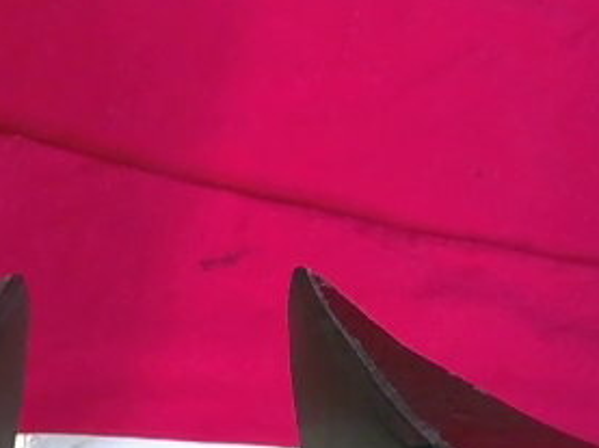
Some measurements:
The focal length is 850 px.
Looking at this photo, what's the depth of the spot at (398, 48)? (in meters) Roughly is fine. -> Roughly 0.36 m.
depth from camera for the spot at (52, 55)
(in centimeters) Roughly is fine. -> Roughly 29 cm.
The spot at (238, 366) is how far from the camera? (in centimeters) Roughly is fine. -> Roughly 35 cm.
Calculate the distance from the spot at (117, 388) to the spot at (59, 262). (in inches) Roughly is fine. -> Roughly 2 in.
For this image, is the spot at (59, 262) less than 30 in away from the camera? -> Yes.
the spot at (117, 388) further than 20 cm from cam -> Yes.
